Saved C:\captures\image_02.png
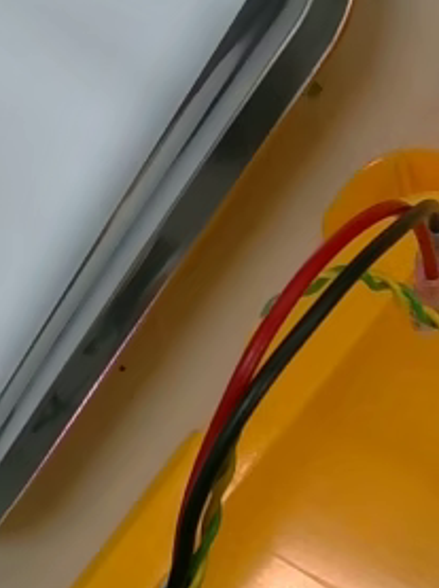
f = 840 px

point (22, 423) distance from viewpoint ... 26 centimetres.
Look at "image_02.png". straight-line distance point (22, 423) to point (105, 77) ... 11 centimetres.
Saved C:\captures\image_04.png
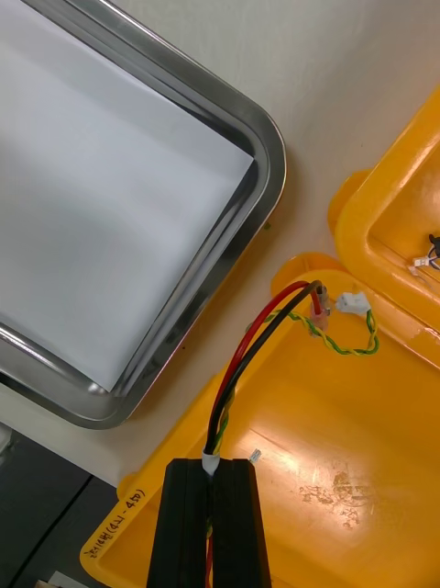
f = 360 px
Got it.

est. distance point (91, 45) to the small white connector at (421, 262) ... 24 centimetres.
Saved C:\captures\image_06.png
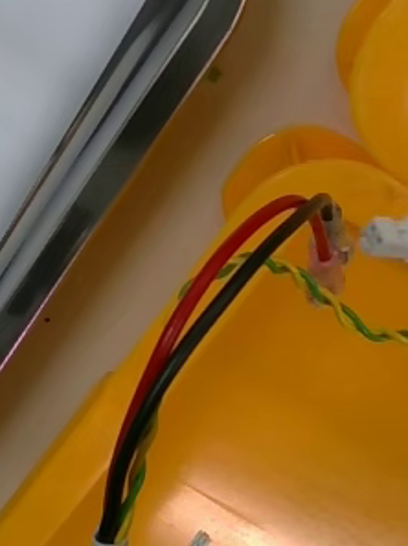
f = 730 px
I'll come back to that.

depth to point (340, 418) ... 29 centimetres.
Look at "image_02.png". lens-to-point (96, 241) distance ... 26 centimetres.
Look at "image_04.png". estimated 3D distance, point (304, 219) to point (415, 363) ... 13 centimetres.
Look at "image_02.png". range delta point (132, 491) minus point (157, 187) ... 6 centimetres.
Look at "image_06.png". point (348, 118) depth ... 24 centimetres.
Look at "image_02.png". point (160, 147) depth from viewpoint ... 24 centimetres.
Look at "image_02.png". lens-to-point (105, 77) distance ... 24 centimetres.
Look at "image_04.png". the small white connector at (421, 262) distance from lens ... 23 centimetres.
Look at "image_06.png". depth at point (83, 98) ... 24 centimetres.
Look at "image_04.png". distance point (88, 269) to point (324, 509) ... 28 centimetres.
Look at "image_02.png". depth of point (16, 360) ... 28 centimetres.
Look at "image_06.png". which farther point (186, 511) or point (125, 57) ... Point (186, 511).
